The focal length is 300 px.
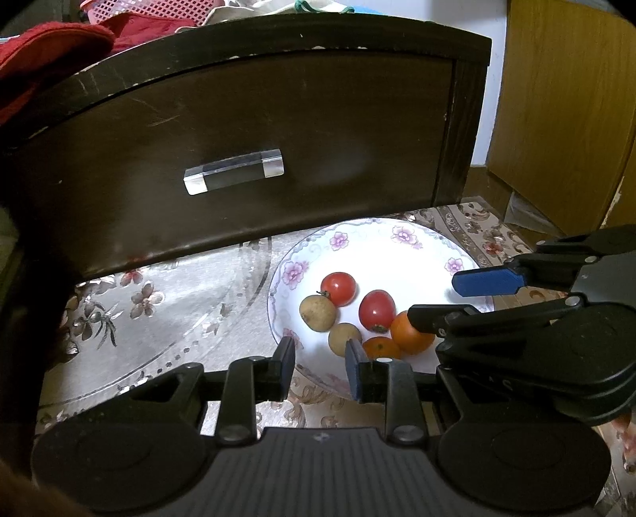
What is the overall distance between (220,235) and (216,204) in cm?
3.8

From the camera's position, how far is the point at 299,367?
18.6 centimetres

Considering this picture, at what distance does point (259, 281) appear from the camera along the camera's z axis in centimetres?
27.9

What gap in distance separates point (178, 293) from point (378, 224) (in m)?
0.210

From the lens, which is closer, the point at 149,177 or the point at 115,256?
the point at 149,177

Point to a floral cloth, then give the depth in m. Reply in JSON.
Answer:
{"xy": [159, 317], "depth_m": 0.255}

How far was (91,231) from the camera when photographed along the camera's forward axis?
0.246 metres

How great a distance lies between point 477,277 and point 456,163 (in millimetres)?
198

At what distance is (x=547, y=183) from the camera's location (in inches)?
22.32

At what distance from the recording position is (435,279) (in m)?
0.257

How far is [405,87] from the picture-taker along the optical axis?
0.232m

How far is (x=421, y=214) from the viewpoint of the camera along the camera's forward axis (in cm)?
32.9

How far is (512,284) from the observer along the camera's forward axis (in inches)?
5.81

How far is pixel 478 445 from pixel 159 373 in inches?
9.58

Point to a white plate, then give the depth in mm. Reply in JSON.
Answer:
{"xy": [403, 234], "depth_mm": 279}

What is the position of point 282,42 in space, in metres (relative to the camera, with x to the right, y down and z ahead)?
(-0.030, -0.184, 0.179)

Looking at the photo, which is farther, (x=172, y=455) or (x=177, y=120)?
(x=177, y=120)

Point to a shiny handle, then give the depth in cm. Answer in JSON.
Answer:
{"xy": [234, 172], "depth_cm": 23.9}

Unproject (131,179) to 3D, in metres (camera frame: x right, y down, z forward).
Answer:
(-0.177, -0.091, 0.227)

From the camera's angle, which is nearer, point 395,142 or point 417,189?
point 395,142
